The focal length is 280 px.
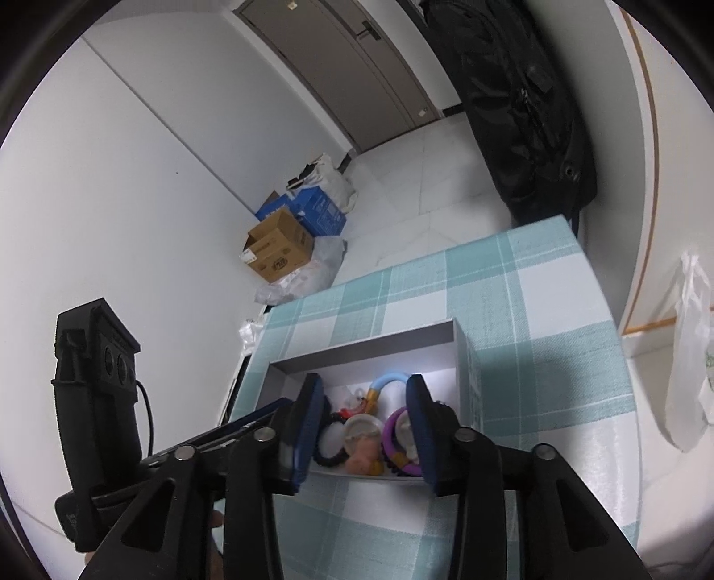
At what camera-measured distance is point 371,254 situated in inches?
45.79

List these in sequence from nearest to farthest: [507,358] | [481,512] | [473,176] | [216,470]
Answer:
1. [481,512]
2. [216,470]
3. [507,358]
4. [473,176]

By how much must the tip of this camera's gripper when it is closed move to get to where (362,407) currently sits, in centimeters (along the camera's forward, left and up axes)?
(9.1, 0.3, -4.5)

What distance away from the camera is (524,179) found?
0.309m

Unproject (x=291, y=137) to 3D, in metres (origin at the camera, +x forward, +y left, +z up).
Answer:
(1.638, 0.524, 1.235)

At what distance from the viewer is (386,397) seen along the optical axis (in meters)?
0.226

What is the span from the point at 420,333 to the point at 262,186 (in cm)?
151.6

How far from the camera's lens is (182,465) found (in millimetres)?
60

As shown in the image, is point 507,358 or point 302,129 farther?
point 302,129

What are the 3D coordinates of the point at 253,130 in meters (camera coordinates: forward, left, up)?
(1.335, 0.688, 1.113)

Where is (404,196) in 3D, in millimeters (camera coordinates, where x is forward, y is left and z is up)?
(1316, -203, 580)

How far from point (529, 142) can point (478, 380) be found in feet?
1.007

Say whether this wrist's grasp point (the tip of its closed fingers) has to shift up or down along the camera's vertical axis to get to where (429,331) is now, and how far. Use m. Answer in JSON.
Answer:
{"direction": "up", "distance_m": 0.022}

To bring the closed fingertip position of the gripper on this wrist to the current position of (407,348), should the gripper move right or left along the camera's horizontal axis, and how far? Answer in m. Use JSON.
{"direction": "right", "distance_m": 0.029}

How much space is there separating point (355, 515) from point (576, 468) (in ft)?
0.535

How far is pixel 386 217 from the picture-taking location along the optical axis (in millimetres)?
1286

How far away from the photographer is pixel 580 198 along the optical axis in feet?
0.921

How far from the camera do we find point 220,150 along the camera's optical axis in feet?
3.692

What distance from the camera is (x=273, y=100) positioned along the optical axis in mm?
1513

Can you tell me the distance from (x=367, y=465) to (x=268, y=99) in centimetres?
219.2

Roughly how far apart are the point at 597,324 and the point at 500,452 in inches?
6.14

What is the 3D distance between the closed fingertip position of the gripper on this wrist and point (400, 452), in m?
0.078

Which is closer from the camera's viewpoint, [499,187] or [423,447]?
[423,447]

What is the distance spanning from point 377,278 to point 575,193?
0.304 meters

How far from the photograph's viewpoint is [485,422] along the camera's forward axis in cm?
16.7

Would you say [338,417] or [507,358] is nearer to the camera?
[507,358]

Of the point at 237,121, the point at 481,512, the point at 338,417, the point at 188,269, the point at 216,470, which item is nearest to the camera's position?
the point at 481,512
